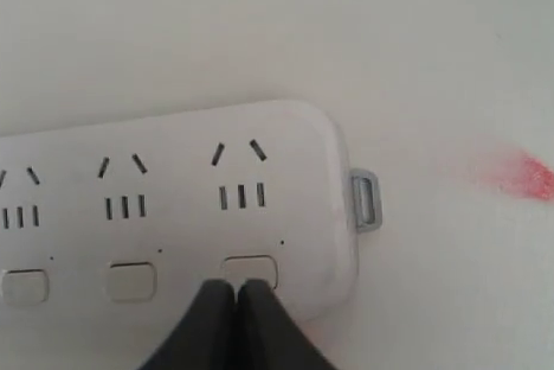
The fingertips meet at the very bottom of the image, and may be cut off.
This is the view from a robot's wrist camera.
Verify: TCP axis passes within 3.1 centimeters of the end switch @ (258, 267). yes
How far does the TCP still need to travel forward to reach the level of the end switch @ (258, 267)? Something like 64 millimeters.
